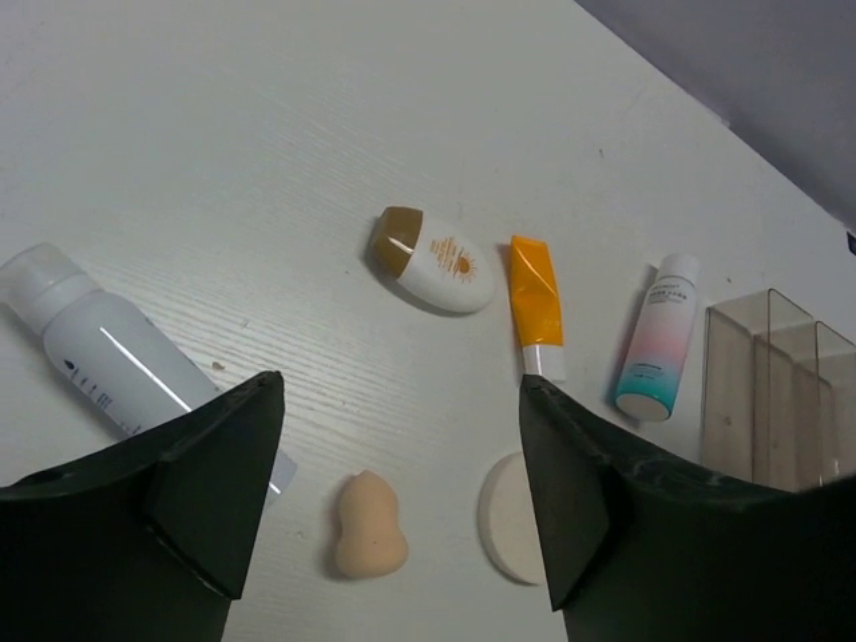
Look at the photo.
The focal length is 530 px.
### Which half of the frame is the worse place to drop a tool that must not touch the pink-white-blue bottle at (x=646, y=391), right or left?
Right

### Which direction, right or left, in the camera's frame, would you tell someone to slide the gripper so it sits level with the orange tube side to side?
Right

